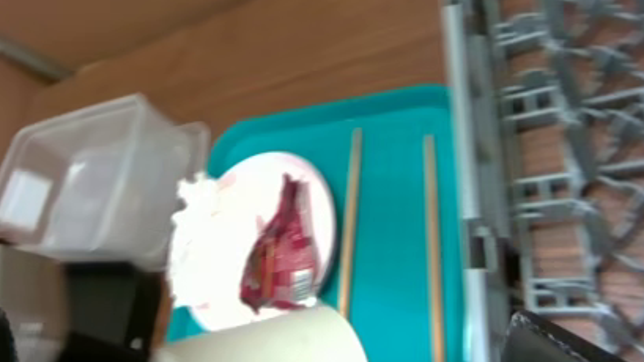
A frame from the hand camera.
[request] Camera view: the teal tray at 397,184 left or right of the gripper?
[reply] Right.
[request] How much farther forward along the gripper's pointing direction is the teal tray at 397,184 than the fingertips?
[reply] About 0.318 m.
